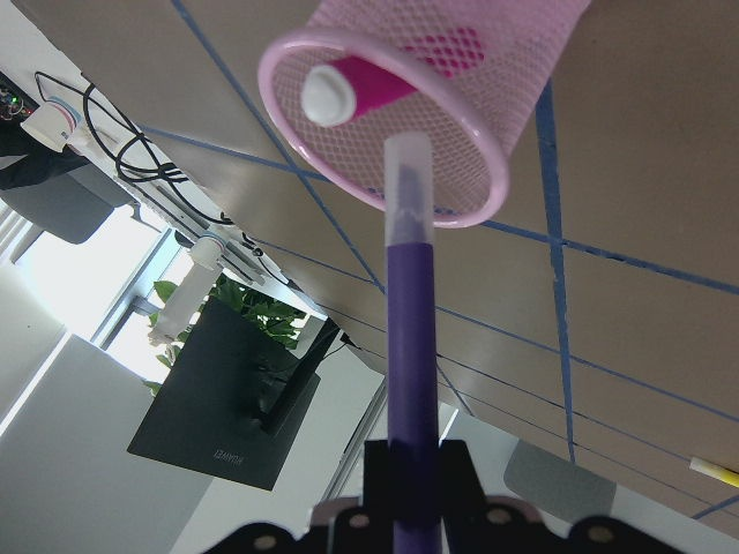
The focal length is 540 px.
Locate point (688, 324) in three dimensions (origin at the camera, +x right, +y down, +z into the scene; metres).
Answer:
(0.227, 0.033, 0.384)

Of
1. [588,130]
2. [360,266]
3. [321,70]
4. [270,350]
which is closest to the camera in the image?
[321,70]

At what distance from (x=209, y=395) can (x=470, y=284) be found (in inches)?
29.22

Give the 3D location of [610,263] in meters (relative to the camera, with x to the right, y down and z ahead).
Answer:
(0.161, -0.011, 0.364)

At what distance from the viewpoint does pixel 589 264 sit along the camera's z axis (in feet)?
1.25

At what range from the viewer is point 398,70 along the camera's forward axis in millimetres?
137

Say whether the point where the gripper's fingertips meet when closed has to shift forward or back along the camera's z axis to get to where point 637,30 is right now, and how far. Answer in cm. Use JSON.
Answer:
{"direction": "forward", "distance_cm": 4.5}

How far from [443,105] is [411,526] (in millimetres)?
109

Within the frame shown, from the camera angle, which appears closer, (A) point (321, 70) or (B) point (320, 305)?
(A) point (321, 70)

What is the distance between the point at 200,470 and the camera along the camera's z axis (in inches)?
43.49

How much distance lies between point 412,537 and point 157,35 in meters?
0.40

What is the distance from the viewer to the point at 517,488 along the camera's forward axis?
2171 mm

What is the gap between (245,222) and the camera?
2.453ft

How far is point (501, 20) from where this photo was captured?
0.16 meters

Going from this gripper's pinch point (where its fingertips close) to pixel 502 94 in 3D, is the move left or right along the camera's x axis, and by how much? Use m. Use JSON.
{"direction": "right", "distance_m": 0.026}

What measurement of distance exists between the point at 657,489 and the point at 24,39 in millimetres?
1273

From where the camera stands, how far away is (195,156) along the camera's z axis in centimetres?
59.8

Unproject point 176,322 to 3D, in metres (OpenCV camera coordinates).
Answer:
(-0.545, 0.120, 1.485)

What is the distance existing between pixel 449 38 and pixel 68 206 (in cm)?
253.0

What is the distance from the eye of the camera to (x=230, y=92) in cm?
42.1

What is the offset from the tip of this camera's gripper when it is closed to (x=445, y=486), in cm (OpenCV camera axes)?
(0.5, -0.6, -2.8)

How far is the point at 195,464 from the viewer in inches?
42.99

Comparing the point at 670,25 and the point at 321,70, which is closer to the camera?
the point at 321,70

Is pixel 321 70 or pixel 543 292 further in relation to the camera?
pixel 543 292

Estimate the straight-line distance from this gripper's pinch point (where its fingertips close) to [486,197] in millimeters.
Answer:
90

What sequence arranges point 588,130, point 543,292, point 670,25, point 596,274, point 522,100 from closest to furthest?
point 522,100
point 670,25
point 588,130
point 596,274
point 543,292

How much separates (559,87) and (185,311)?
1.41m
